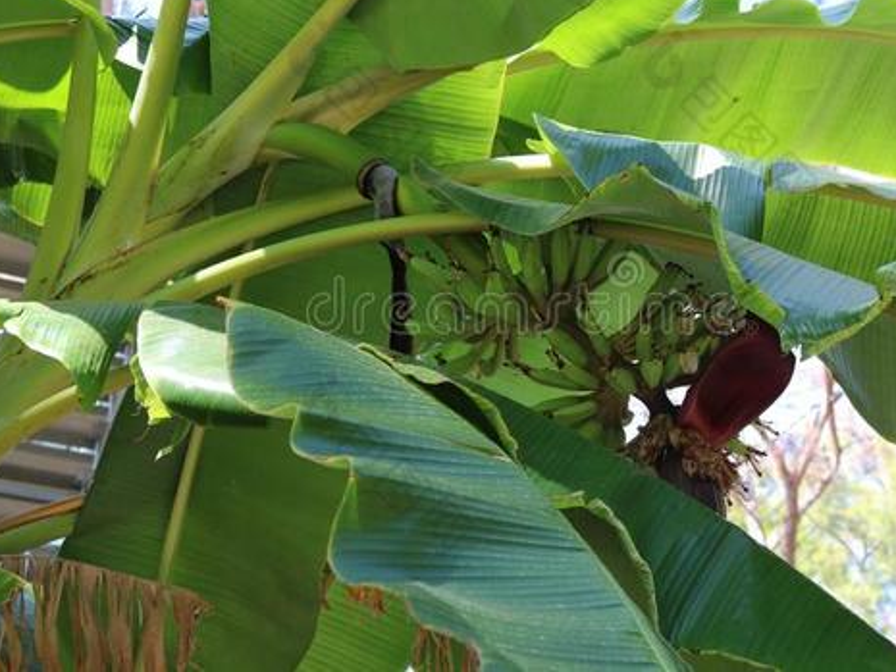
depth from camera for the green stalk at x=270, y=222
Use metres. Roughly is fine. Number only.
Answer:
3.2
